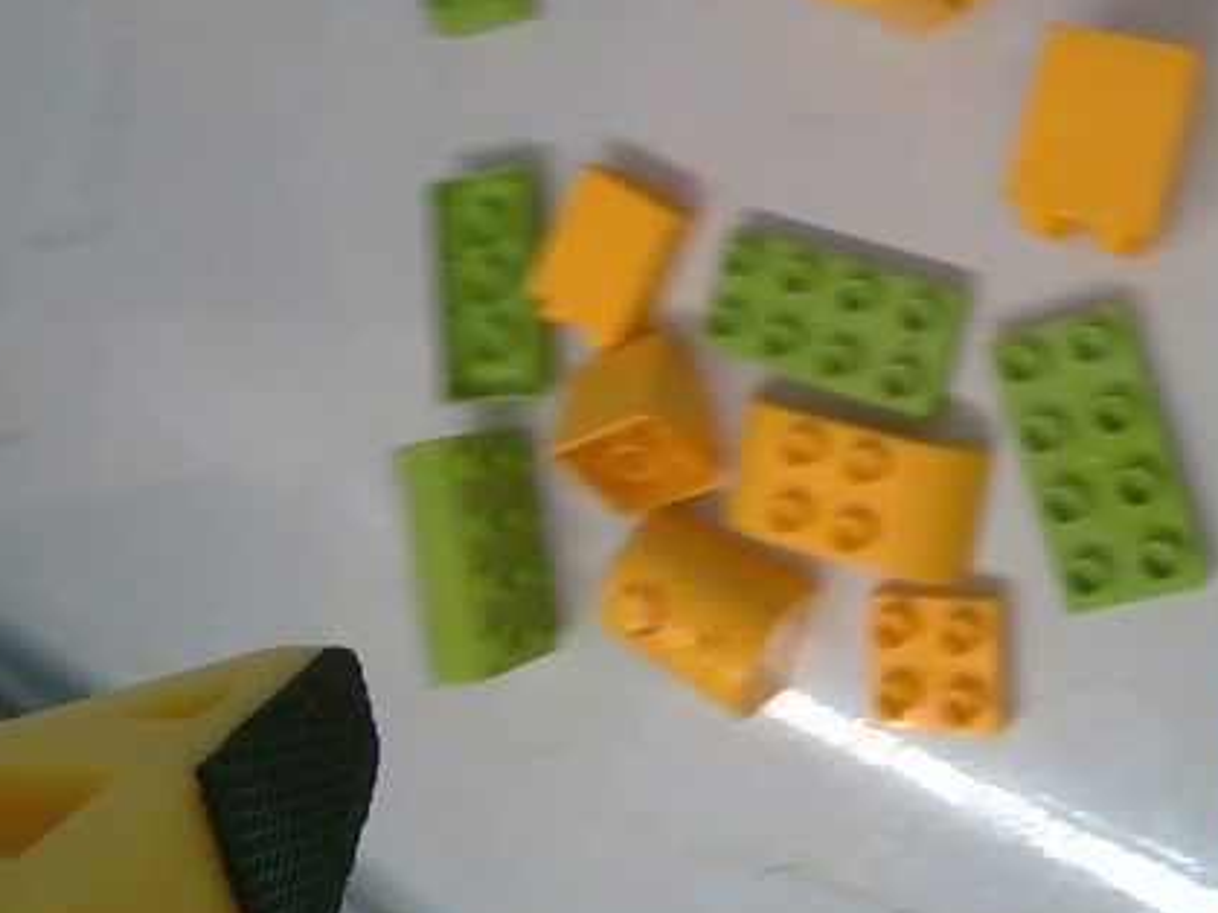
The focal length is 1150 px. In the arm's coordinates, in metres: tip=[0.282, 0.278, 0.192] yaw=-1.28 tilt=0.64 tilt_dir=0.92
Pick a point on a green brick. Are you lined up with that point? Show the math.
Green brick: at (1074, 373)
Going straight down, the gripper lands at: (1102, 480)
Gap right in the picture ≈ -0.007 m
Gap up in the picture ≈ 0.023 m
Picture right, in the arm's axes = (cos(yaw), sin(yaw)) = (cos(-1.28), sin(-1.28)) = (0.287, -0.958)
Picture up, in the arm's axes = (-sin(yaw), cos(yaw)) = (0.958, 0.287)
Move = gap right × picture right + gap up × picture up = -0.007 × (0.287, -0.958) + 0.023 × (0.958, 0.287) = (0.020, 0.013) m
Target = tip + move = (0.282, 0.278) + (0.020, 0.013) = (0.302, 0.291) m
Distance to move = √(0.020² + 0.013²) = 0.024 m
Lined up (within 0.02 m)? 0.024 ≥ 0.02, so no
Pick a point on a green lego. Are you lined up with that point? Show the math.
Green lego: at (475, 519)
Going straight down, the gripper lands at: (1102, 480)
Gap right in the picture ≈ -0.158 m
Gap up in the picture ≈ -0.018 m
Picture right, in the arm's axes = (cos(yaw), sin(yaw)) = (cos(-1.28), sin(-1.28)) = (0.287, -0.958)
Picture up, in the arm's axes = (-sin(yaw), cos(yaw)) = (0.958, 0.287)
Move = gap right × picture right + gap up × picture up = -0.158 × (0.287, -0.958) + (-0.018) × (0.958, 0.287) = (-0.063, 0.146) m
Target = tip + move = (0.282, 0.278) + (-0.063, 0.146) = (0.219, 0.424) m
Distance to move = √((-0.063)² + 0.146²) = 0.159 m
Lined up (within 0.02 m)? 0.159 ≥ 0.02, so no
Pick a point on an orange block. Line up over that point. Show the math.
Orange block: at (1108, 111)
Going straight down, the gripper lands at: (1102, 480)
Gap right in the picture ≈ 0.004 m
Gap up in the picture ≈ 0.077 m
Picture right, in the arm's axes = (cos(yaw), sin(yaw)) = (cos(-1.28), sin(-1.28)) = (0.287, -0.958)
Picture up, in the arm's axes = (-sin(yaw), cos(yaw)) = (0.958, 0.287)
Move = gap right × picture right + gap up × picture up = 0.004 × (0.287, -0.958) + 0.077 × (0.958, 0.287) = (0.075, 0.018) m
Target = tip + move = (0.282, 0.278) + (0.075, 0.018) = (0.357, 0.296) m
Distance to move = √(0.075² + 0.018²) = 0.077 m
Already lined up (within 0.02 m)? 0.077 ≥ 0.02, so no
